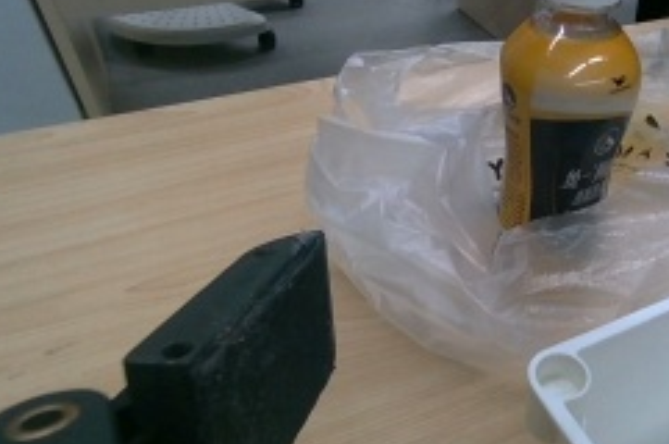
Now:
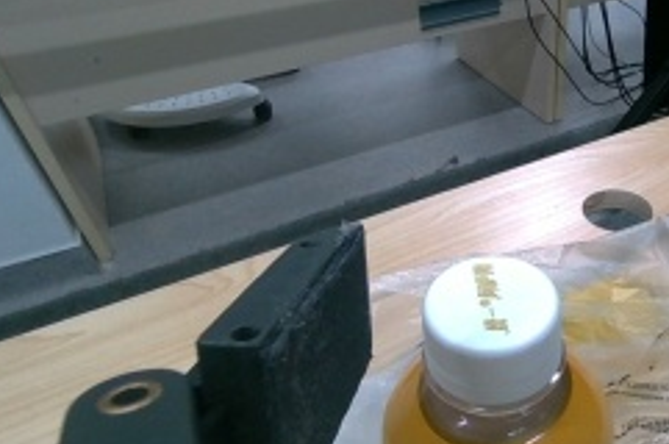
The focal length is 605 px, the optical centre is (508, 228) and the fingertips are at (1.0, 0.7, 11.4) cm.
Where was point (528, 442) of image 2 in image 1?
[596, 44]
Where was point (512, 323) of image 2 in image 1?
out of view
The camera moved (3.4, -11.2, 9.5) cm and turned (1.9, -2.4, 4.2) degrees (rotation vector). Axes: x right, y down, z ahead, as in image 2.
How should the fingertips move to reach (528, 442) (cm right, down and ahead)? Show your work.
Same point in image 1: (596, 44)
Lens distortion: small
Corrected for the turn = (596, 44) rotated by (-1.9, 2.4, -4.2) degrees = (608, 58)
Disparity in y = 58 - 442 = -384 px
Pixels from centre = 58 - 228 = -170 px
Depth = (focal length × move down - pixels from centre × move ahead) / disparity = (605 × (-11.2) - (-170) × 9.5) / (-384) = (-6776 - (-1615)) / (-384) = -5161 / (-384) = 13.4 cm
Right of the camera = (x - centre x) × depth / focal length = (528 - 508) × 13.4 / 605 = 0.4 cm
Down from the camera = (y - centre y) × depth / focal length = (442 - 228) × 13.4 / 605 = 4.7 cm
Offset = (right, down, depth) - fingertips = (0.4, 4.7, 13.4) - (1.0, 0.7, 11.4) = (-0.6, 4.0, 2.0) cm
Would the fingertips close on that exact spot? no
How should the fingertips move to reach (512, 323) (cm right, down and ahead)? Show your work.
Same point in image 1: out of view, so can't triangulate
Depth ≈ 12.2 cm
Right of the camera = (x - centre x) × depth / focal length = (512 - 508) × 12.2 / 605 = 0.1 cm
Down from the camera = (y - centre y) × depth / focal length = (323 - 228) × 12.2 / 605 = 1.9 cm
Offset = (right, down, depth) - fingertips = (0.1, 1.9, 12.2) - (1.0, 0.7, 11.4) = (-0.9, 1.2, 0.8) cm
Would the fingertips close on that exact spot? maybe
